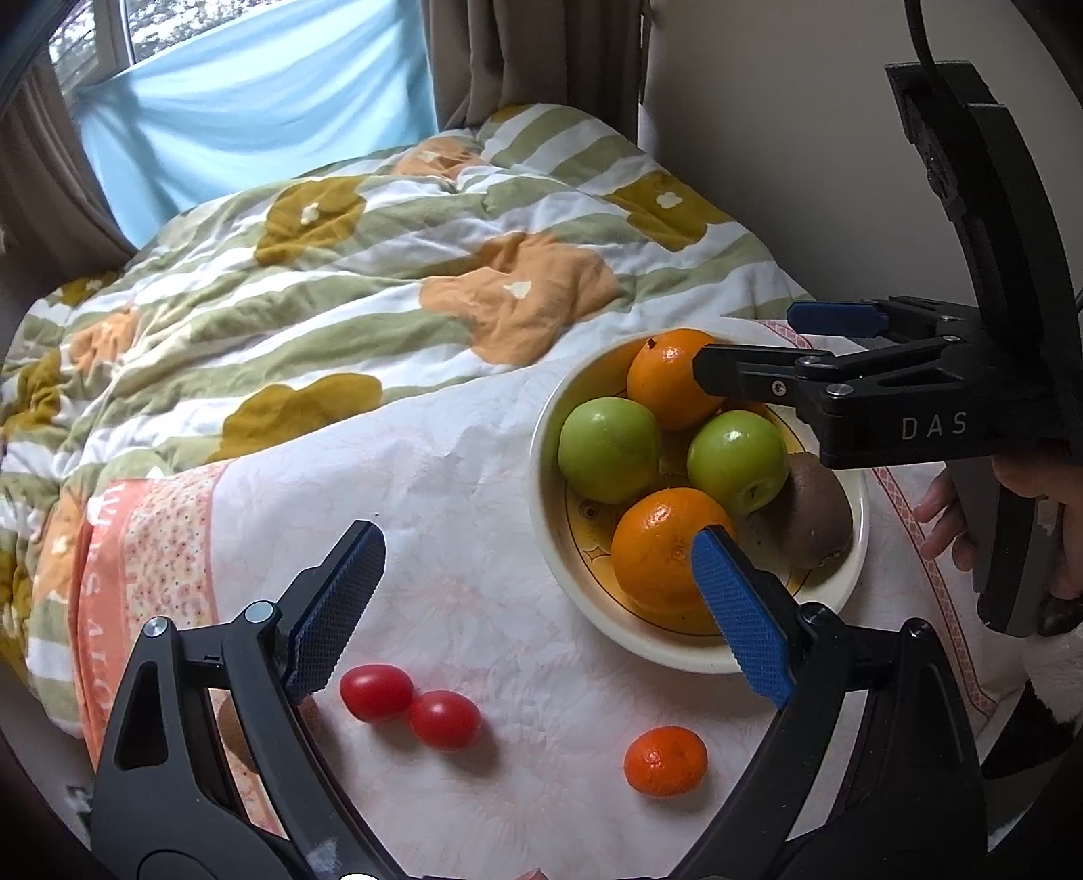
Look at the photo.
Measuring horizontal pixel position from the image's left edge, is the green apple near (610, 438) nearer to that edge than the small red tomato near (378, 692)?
No.

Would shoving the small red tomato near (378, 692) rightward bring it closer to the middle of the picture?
Yes.

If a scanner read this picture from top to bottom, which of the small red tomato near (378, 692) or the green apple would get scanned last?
The small red tomato.

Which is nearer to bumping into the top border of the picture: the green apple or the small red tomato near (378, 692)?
The green apple.

